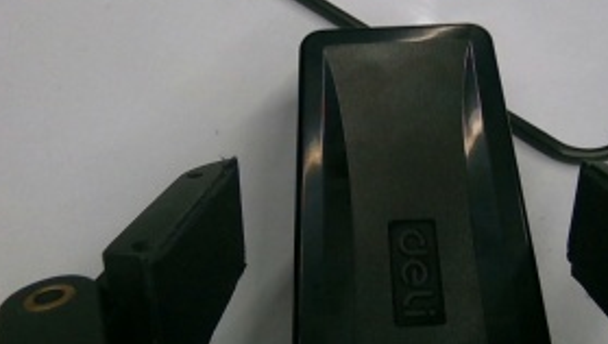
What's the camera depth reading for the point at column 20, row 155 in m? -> Approximately 0.151 meters.
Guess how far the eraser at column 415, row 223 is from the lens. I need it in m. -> Approximately 0.098 meters.
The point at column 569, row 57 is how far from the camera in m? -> Approximately 0.145 meters.
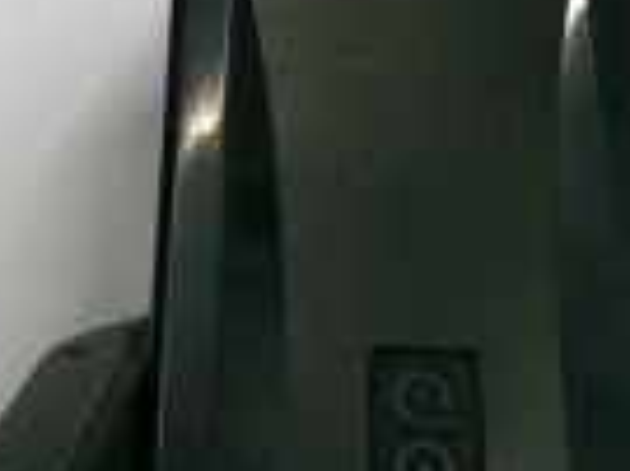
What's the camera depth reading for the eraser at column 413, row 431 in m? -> Approximately 0.080 meters.
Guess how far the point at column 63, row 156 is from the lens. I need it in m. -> Approximately 0.144 meters.
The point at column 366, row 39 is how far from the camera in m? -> Approximately 0.093 meters.
